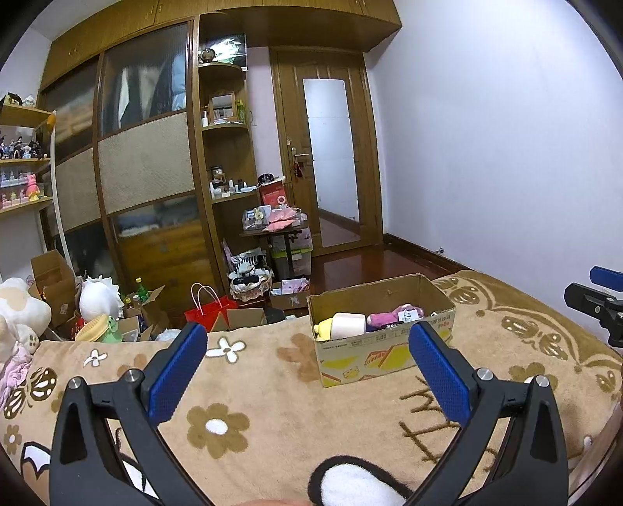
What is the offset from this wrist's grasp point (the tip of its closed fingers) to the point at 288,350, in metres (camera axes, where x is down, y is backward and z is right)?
(0.161, -0.334, -0.041)

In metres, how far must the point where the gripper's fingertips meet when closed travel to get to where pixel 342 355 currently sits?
0.243

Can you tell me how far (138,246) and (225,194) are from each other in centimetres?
68.0

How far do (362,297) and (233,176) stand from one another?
1.328m

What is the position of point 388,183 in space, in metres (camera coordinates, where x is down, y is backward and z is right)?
(-0.675, -2.152, 0.766)

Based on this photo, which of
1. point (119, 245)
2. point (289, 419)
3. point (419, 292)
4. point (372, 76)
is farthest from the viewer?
point (372, 76)

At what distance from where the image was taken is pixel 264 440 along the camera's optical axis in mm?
267

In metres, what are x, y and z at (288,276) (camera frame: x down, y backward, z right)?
(0.148, -1.621, -0.133)

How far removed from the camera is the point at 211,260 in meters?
1.362

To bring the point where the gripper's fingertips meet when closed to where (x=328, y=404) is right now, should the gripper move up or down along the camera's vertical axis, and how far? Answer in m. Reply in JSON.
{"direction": "down", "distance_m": 0.203}

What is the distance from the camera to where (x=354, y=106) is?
1897mm

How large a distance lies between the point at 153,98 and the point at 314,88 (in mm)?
1360

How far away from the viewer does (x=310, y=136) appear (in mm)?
1927

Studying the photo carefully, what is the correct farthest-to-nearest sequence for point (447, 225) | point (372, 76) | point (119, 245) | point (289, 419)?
1. point (372, 76)
2. point (447, 225)
3. point (119, 245)
4. point (289, 419)

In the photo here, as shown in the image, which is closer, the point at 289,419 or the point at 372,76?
the point at 289,419

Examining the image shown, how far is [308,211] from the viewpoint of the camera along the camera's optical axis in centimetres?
207.7

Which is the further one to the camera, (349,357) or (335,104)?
(335,104)

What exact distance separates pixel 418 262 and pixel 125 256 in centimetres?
221.9

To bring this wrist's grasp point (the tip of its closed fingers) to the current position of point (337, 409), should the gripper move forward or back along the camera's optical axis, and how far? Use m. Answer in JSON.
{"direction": "forward", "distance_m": 0.184}

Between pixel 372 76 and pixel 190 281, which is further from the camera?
pixel 372 76

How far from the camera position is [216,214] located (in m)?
1.366

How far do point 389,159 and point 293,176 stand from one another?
0.914m

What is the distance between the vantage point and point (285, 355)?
450mm

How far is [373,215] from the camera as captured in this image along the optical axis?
2264 millimetres

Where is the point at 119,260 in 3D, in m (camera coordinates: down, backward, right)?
(0.043, -1.195, -1.214)

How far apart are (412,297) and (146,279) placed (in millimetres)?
1545

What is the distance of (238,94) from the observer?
4.280 ft
